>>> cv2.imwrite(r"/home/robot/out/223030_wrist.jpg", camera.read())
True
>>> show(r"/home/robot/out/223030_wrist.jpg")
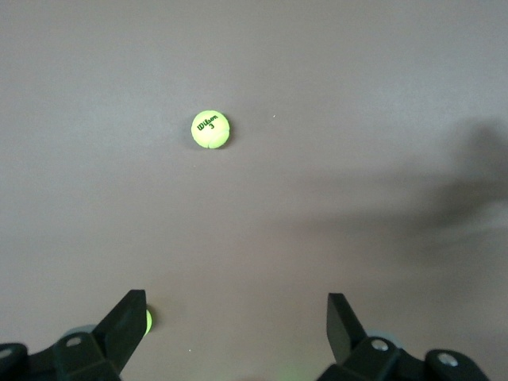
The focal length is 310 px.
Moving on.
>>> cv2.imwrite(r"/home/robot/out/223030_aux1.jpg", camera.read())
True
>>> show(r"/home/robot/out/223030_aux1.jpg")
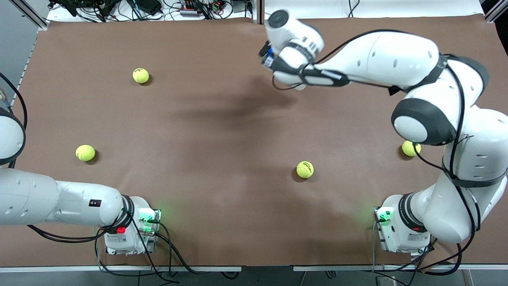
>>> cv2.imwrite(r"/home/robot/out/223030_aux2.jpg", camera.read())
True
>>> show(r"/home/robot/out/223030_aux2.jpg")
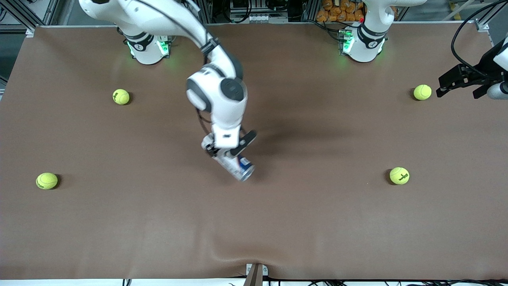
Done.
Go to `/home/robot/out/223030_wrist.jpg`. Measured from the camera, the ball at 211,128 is 53.6 centimeters away.
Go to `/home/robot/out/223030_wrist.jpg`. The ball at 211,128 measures 6.9 centimeters across.
